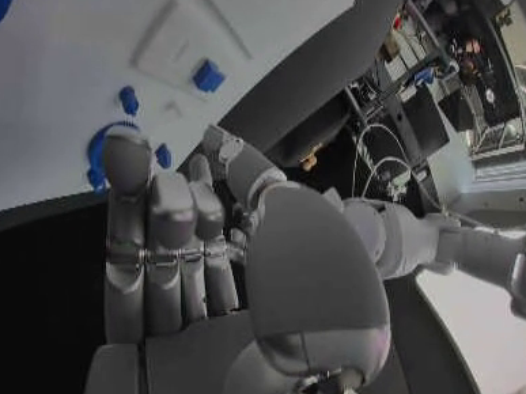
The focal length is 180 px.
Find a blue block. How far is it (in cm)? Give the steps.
Location: (208, 78)
Endpoints: (201, 88), (216, 66)
Size in pixels = sqrt((216 - 201)**2 + (88 - 66)**2) = 27 px
Actual size ~ 2.2 cm
Depth = focal length * actual size / size in pixels = 180 * 2.2 / 27 = 14.7 cm
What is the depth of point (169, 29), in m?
0.099
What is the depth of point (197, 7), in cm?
10.1
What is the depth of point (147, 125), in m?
0.180
